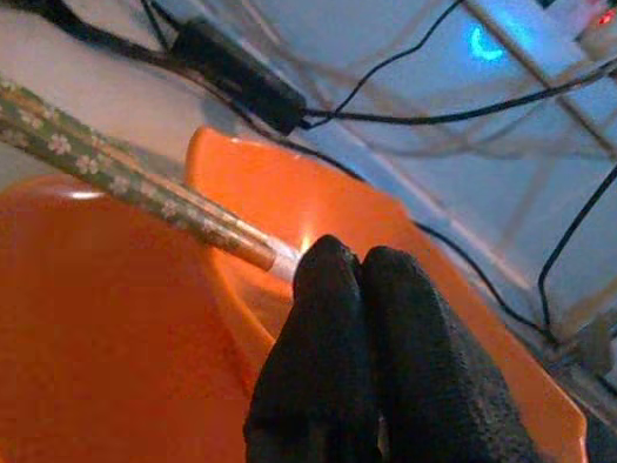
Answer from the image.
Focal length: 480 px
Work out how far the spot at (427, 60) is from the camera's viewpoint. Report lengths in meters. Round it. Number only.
0.44

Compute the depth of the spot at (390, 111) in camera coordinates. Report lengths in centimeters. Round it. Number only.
46

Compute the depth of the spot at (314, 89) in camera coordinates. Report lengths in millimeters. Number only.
470

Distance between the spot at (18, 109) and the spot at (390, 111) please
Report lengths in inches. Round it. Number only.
16

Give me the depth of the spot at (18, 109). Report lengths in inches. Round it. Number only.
4

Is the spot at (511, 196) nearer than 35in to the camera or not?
yep

